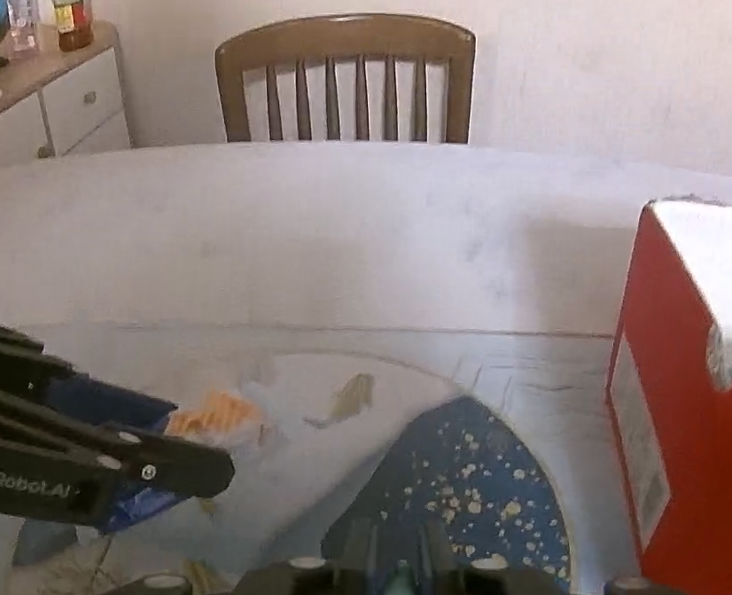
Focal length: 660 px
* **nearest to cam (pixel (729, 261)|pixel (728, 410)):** pixel (728, 410)
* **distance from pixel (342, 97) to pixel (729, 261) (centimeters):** 101.8
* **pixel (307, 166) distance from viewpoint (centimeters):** 57.8
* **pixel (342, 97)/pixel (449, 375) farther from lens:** pixel (342, 97)
